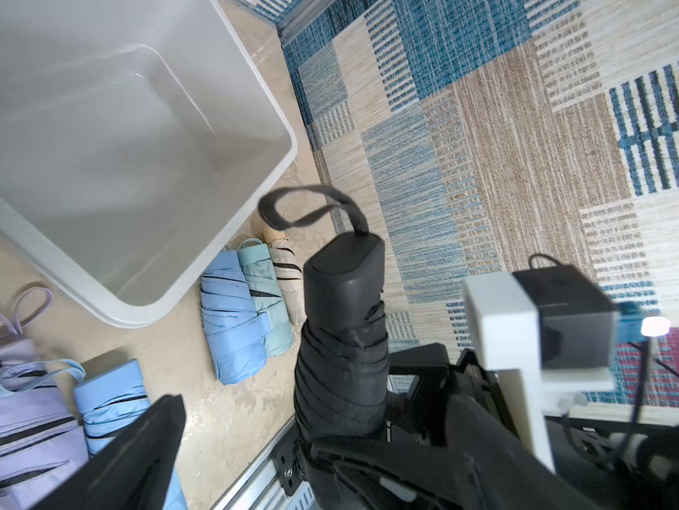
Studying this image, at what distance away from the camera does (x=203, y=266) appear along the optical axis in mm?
226

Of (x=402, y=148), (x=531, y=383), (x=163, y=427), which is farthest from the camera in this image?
(x=402, y=148)

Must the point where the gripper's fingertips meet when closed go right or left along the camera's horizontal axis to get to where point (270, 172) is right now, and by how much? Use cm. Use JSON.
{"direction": "left", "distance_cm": 7.4}

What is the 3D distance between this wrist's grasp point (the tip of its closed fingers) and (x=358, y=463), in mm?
78

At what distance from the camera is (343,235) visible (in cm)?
14.8

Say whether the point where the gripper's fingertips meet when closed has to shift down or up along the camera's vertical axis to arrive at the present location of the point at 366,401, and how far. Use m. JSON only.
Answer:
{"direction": "down", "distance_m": 0.021}

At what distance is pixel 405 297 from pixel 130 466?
26.06 inches

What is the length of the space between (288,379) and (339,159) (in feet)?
1.594

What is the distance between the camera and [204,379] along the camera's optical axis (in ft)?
1.150

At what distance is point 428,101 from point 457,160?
4.93 inches

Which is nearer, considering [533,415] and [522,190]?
[533,415]

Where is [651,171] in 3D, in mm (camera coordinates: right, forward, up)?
(448, 442, 114)

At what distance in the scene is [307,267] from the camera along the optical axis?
0.130 m

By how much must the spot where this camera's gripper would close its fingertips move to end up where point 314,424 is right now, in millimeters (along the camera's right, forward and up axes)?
(-7, 63, -40)

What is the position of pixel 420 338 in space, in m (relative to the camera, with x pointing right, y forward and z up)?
(0.188, 0.693, -0.184)

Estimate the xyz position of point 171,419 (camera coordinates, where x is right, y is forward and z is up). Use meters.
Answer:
(-0.051, 0.084, -0.047)

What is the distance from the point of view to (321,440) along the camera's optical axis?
15.9 cm

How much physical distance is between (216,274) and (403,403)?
0.279 m

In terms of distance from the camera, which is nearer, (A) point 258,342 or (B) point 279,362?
(A) point 258,342

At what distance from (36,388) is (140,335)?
9.3 centimetres

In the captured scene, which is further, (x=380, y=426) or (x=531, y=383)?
(x=380, y=426)

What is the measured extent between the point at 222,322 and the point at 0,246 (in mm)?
213

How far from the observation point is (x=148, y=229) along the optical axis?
0.326 meters

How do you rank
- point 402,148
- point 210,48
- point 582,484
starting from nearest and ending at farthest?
point 582,484
point 210,48
point 402,148

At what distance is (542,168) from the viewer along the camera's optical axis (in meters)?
0.505

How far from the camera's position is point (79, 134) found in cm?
28.5

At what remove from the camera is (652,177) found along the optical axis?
0.443 m
